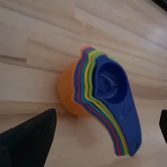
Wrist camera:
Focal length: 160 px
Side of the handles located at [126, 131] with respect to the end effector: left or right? right
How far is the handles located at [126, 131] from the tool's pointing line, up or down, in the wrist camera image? 0.058 metres down
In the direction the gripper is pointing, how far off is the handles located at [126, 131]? 0.065 metres
